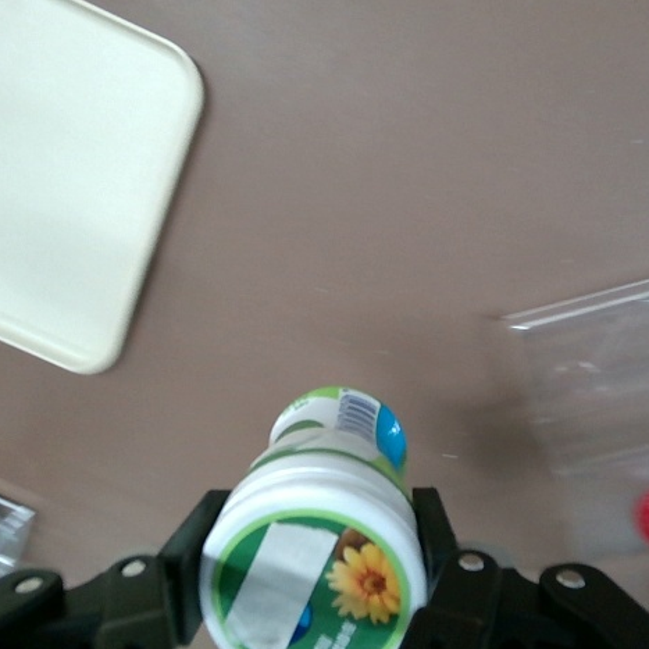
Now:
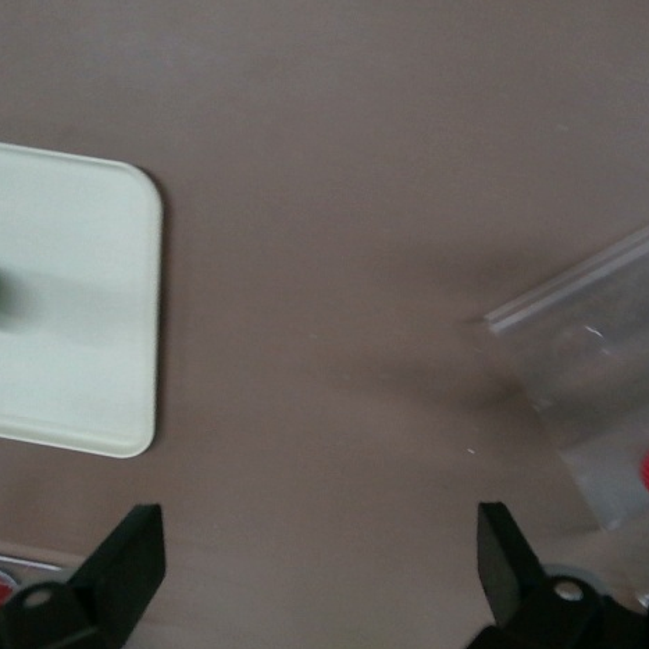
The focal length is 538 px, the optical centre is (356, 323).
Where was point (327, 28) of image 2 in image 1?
out of view
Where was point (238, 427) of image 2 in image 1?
[213, 368]
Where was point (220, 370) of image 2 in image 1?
[212, 301]
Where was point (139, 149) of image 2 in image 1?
[196, 38]
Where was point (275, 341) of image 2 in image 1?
[281, 284]
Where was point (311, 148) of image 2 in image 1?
[379, 88]
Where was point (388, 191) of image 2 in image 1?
[445, 156]
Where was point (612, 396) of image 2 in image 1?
[609, 432]
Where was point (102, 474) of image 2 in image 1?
[46, 384]
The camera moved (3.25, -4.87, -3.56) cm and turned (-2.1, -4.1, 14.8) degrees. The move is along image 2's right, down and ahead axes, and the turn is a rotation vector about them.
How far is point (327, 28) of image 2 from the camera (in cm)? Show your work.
Match in image 1: out of view, so can't triangulate
Estimated depth ≈ 38.3 cm
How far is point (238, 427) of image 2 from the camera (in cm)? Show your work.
Match in image 1: (213, 368)
Lens distortion: small
With the camera's turn undone = (213, 368) rotated by (2.1, 4.1, -14.8) degrees = (267, 377)
Shift in y = 377 - 427 = -50 px
Pixels from centre = 377 - 323 = 54 px
Depth = (focal length × move down - pixels from centre × move ahead) / shift = (538 × (-4.87) - 54 × (-3.56)) / (-50) = (-2620.06 - (-192.24)) / (-50) = -2427.82 / (-50) = 48.6 cm
